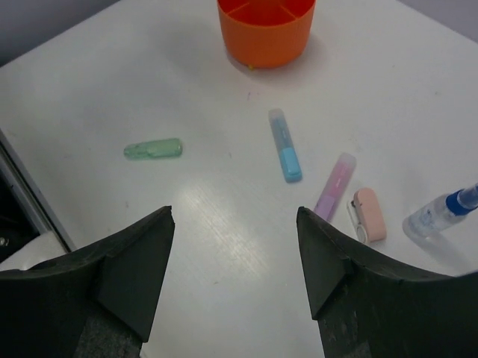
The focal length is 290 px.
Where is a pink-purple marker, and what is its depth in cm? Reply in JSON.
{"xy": [340, 175], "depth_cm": 39.8}
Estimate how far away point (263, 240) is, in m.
0.38
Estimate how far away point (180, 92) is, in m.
0.48
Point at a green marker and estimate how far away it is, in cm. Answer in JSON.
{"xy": [166, 148], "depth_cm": 43.3}
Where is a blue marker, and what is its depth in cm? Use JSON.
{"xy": [287, 156], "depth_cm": 40.7}
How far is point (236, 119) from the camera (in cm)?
45.6
